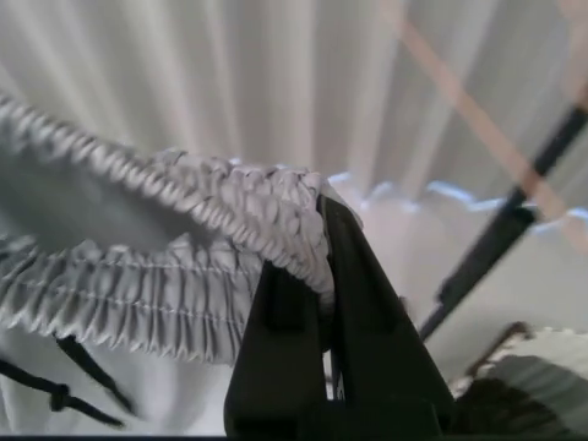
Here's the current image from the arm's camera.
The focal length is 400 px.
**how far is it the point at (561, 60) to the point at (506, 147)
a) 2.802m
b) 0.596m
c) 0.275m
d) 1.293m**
c

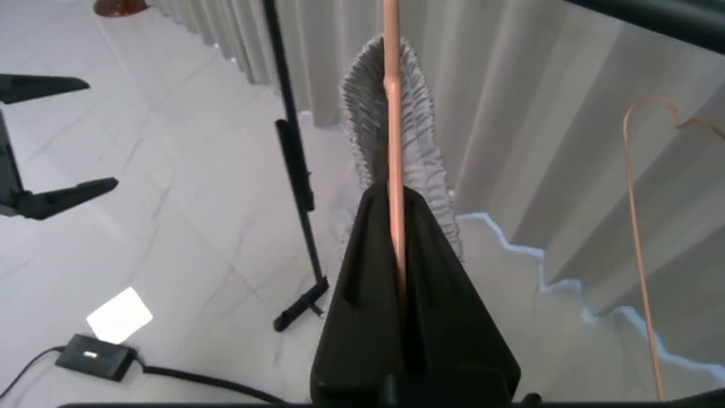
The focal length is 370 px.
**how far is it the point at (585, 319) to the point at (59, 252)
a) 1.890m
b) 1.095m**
a

